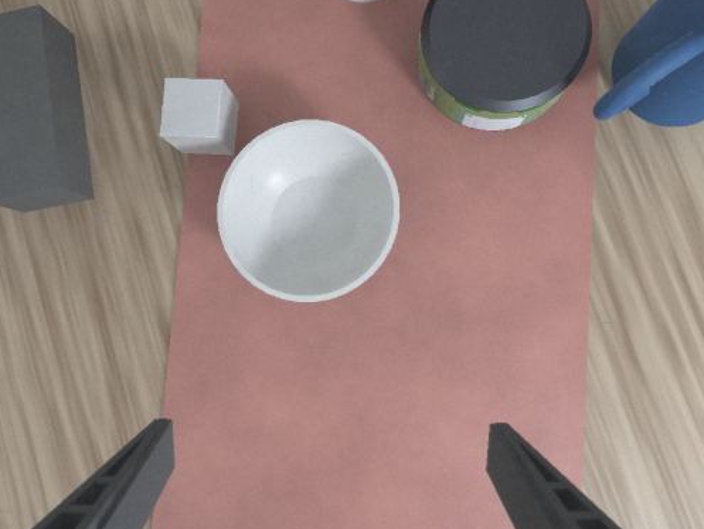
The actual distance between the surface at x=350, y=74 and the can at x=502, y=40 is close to 0.086 meters.
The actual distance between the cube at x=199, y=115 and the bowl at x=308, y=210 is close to 0.078 meters.
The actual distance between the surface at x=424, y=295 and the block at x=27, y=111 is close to 0.245 meters.
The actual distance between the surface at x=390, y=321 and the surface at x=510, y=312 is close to 0.066 meters.
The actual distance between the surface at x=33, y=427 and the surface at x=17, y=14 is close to 0.241 meters.
